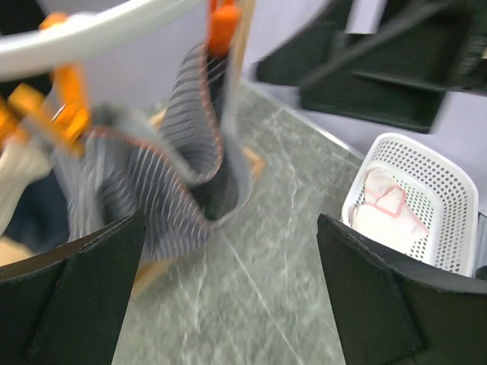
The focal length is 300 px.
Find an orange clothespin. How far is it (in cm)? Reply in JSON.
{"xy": [224, 19], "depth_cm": 17.0}
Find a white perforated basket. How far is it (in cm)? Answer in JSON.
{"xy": [442, 192], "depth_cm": 68.9}
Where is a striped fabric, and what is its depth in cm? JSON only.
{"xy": [131, 156], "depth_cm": 19.6}
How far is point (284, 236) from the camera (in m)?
0.567
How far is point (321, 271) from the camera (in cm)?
54.1
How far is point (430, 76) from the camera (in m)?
0.162
